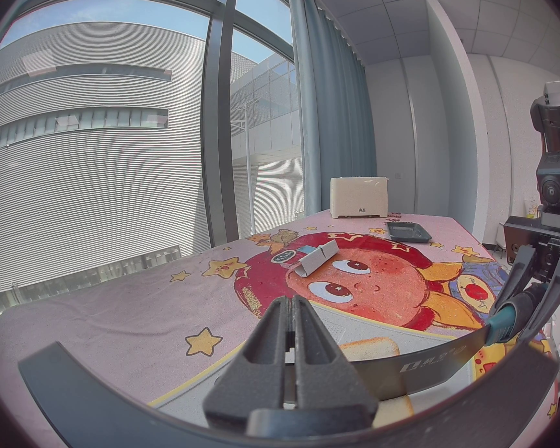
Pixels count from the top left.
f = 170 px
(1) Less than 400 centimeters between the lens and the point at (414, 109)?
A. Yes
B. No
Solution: A
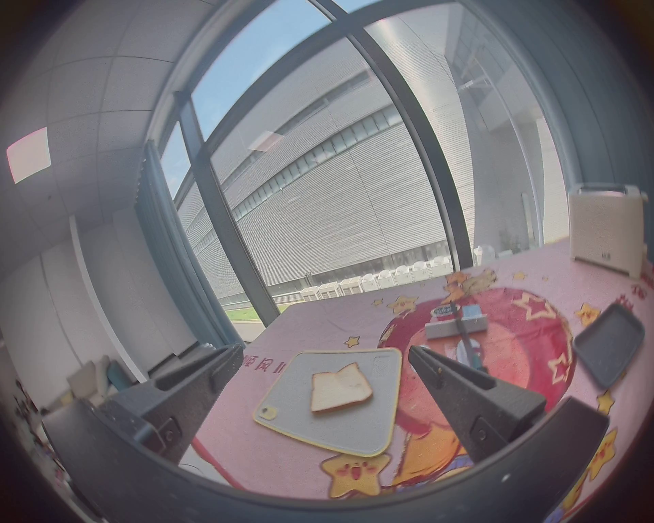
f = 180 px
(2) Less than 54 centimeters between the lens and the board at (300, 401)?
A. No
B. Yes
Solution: B
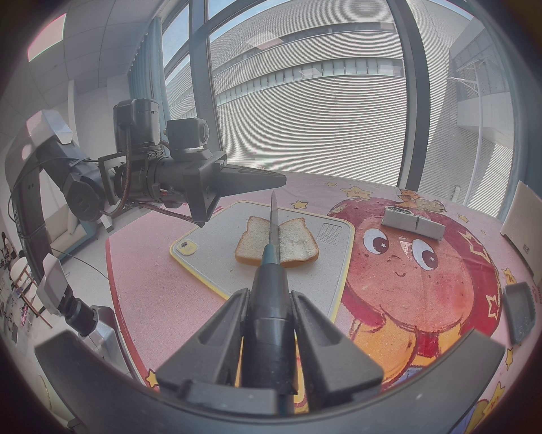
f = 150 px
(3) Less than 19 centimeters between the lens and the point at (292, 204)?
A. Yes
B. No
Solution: B
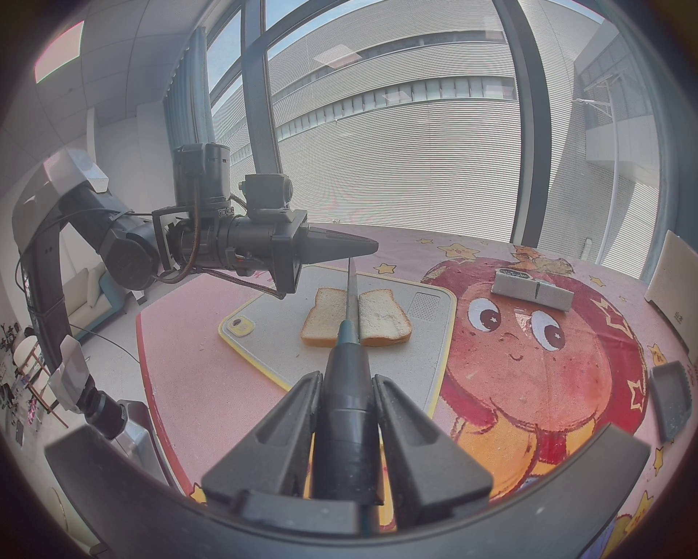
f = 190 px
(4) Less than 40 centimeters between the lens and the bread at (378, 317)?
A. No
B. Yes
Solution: B
